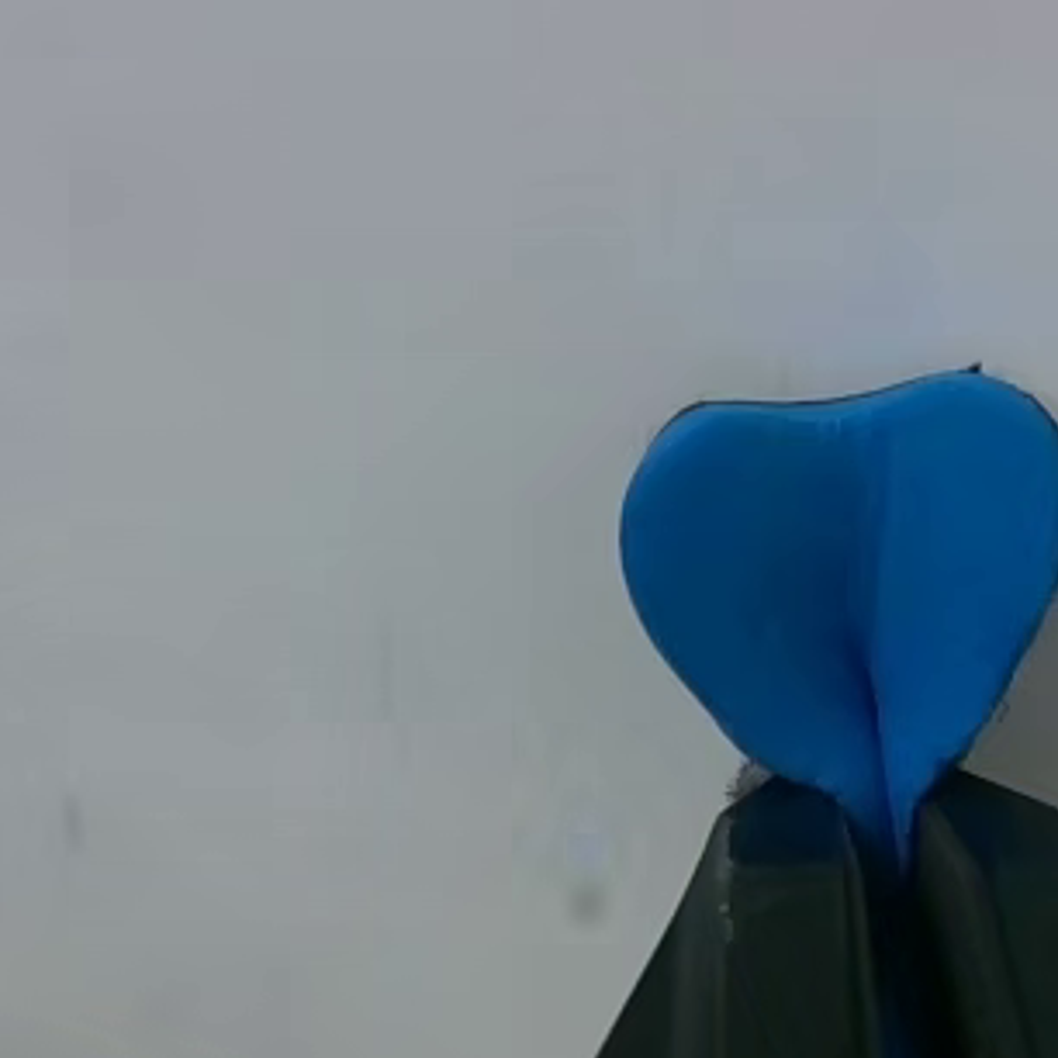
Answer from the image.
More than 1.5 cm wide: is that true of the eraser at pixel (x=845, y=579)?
yep

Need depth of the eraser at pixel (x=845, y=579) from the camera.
92 mm

